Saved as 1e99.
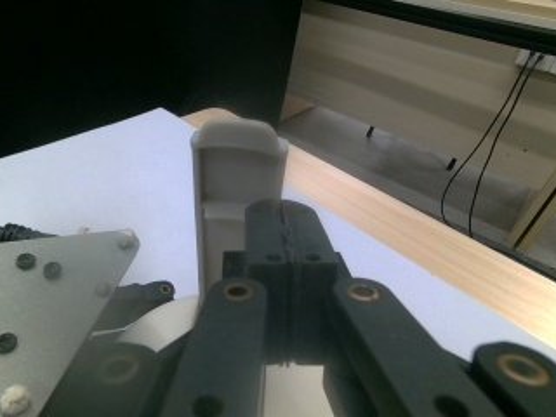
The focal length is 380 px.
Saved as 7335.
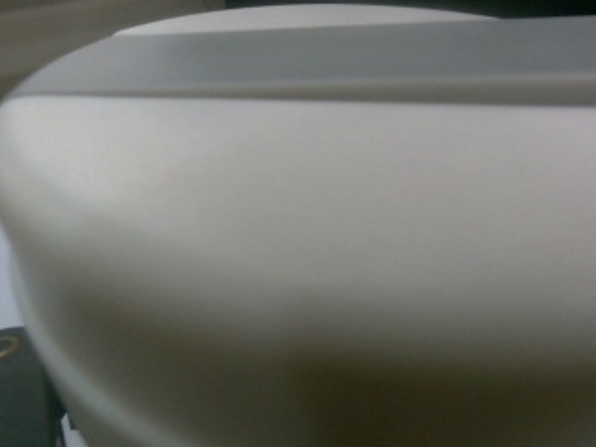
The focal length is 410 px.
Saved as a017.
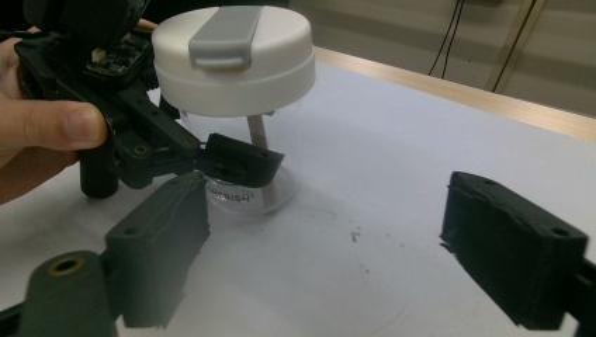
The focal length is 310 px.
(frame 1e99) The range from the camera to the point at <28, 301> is 8.9 centimetres.
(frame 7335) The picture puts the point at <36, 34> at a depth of 117.0 centimetres.
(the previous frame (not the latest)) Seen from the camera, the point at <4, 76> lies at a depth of 114.8 centimetres.
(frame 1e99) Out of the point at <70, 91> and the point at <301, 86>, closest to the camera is the point at <70, 91>.
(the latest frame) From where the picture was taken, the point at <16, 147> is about 13.2 centimetres away.
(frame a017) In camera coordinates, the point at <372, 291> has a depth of 16.6 centimetres.
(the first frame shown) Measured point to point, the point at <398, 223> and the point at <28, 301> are 37.6 centimetres apart.
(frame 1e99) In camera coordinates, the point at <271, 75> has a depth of 137.3 centimetres.
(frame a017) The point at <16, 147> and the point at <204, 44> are 9.5 centimetres apart.
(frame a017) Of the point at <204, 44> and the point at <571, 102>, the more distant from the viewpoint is the point at <571, 102>.
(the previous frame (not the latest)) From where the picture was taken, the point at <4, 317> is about 18.6 centimetres away.
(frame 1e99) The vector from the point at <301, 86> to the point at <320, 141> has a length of 39.8 centimetres.
